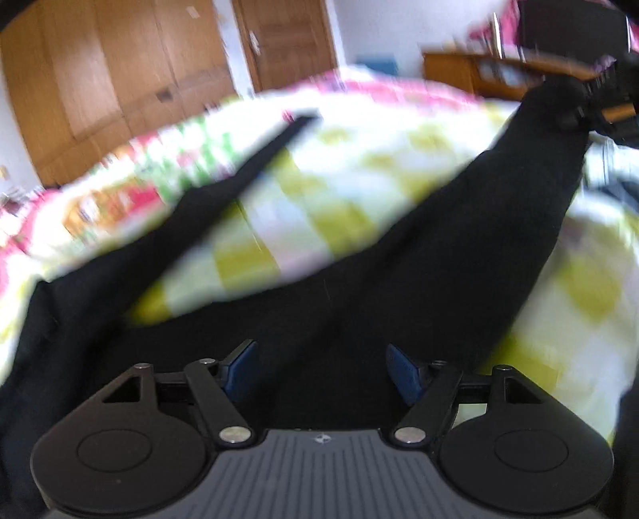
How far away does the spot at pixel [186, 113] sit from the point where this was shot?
~174 cm
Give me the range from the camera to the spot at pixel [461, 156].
~38 cm
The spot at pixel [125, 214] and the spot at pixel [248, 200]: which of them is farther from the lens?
The spot at pixel [125, 214]
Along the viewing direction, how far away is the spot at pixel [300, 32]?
~211 cm
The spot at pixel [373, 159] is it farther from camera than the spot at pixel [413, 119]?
Nope
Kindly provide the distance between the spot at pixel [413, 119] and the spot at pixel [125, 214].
~60 cm
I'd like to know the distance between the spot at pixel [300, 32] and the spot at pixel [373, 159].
~274 cm
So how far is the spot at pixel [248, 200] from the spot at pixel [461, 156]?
~31 cm
